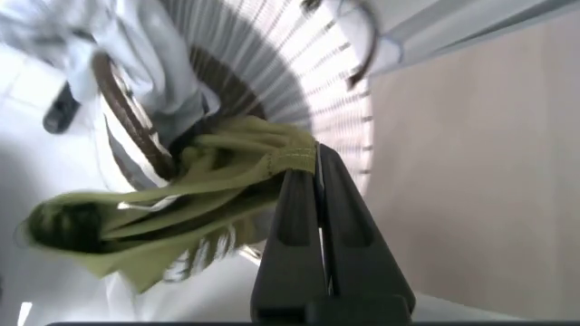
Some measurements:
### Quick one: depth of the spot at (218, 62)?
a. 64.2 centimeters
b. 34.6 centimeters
a

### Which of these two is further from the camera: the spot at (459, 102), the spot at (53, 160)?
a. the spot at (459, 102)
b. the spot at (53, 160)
a

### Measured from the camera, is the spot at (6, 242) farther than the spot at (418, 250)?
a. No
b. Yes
a

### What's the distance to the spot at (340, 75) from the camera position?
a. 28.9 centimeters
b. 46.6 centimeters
b

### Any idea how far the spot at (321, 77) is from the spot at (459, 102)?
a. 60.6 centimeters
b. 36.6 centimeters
a

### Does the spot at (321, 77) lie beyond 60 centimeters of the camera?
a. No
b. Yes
a

